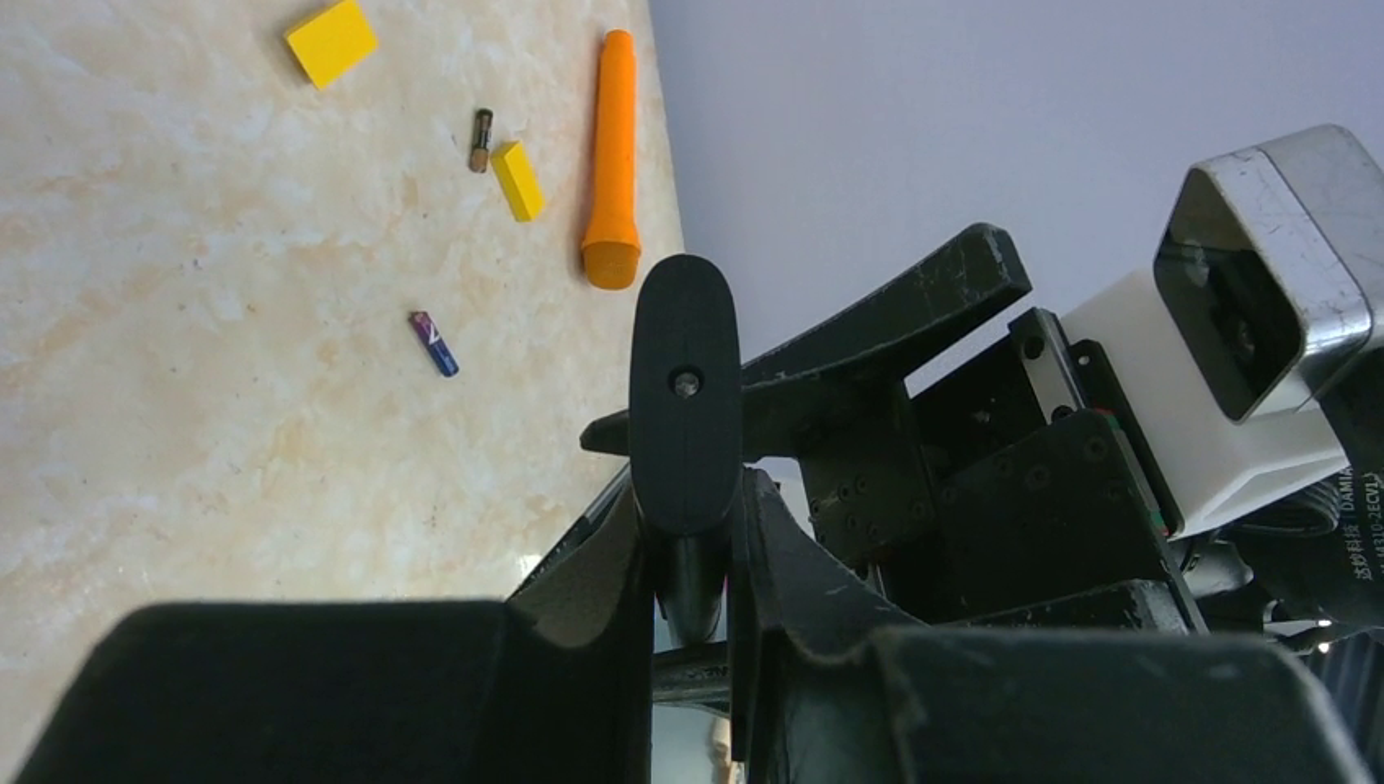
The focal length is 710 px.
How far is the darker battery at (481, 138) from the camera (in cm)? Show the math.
Real size ≈ 4.3 cm
Endpoints: (478, 172), (485, 109)
Size in pixels = sqrt((485 - 478)^2 + (172 - 109)^2) = 63 px
Distance from the camera = focal length * real size / size in pixels = 710 * 4.3 / 63 = 48.5 cm
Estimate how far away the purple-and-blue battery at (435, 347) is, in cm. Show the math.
Real size ≈ 4.6 cm
Endpoints: (415, 311), (452, 376)
Size in pixels = sqrt((452 - 415)^2 + (376 - 311)^2) = 75 px
Distance from the camera = focal length * real size / size in pixels = 710 * 4.6 / 75 = 43.5 cm
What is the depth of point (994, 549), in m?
0.169
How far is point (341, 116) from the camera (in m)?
0.362
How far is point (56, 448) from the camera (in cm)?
24.4
